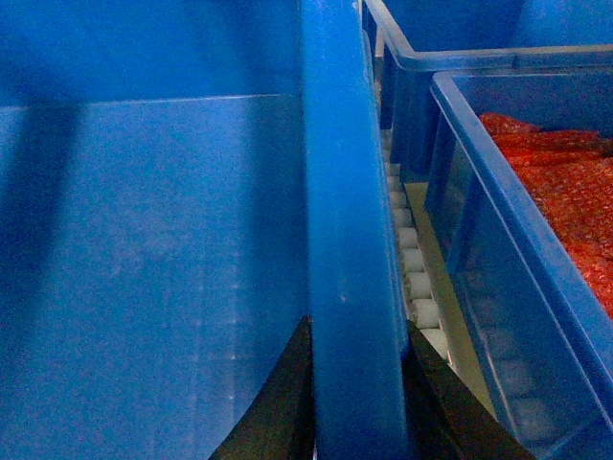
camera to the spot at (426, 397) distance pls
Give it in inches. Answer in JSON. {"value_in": 3.0}
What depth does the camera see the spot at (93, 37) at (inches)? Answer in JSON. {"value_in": 10.6}
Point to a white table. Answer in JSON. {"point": null}
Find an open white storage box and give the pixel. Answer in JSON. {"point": null}
